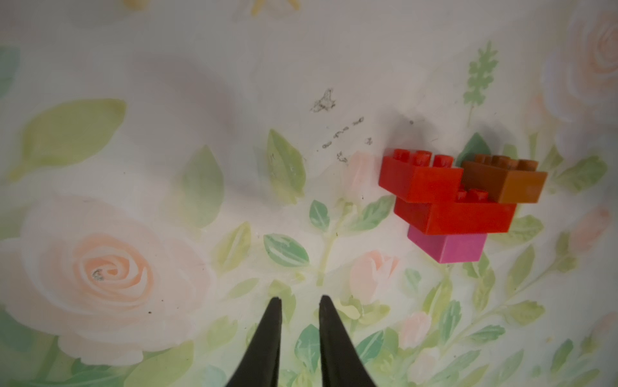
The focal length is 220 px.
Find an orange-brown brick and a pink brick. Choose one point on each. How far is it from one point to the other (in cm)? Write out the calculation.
Orange-brown brick: at (511, 180), depth ≈ 13.1 cm
Pink brick: at (460, 247), depth ≈ 14.3 cm
Offset across the image ≈ 4.7 cm
Depth offset = 14.3 − 13.1 = 1.2 cm
Total distance = √(offset across the image² + depth offset²) = √(4.7² + 1.2²) = 4.9 cm
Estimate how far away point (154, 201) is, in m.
0.125
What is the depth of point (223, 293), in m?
0.149
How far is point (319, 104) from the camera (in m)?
0.128
